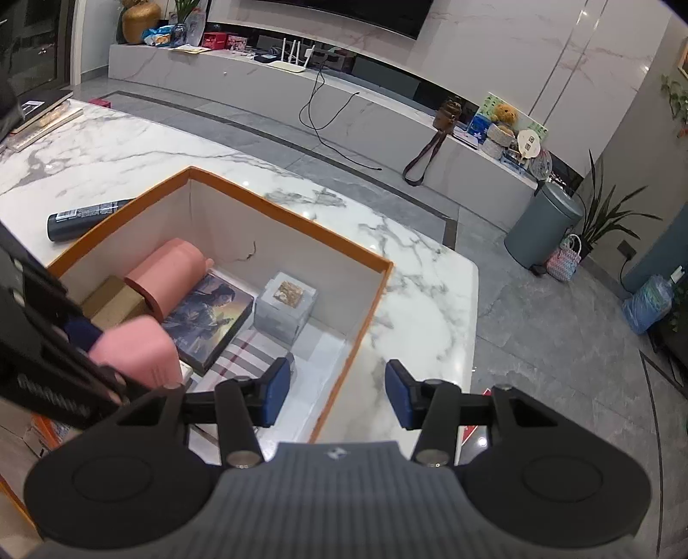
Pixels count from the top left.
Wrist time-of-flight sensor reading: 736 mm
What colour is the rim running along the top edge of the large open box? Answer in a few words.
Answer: Orange-brown
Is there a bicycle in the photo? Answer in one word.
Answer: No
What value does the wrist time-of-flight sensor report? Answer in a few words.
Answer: 736 mm
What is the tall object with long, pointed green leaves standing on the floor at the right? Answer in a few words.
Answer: A potted plant
What is the distance between the camera and the marble table at pixel [128, 145]?
Answer: 46.1 centimeters.
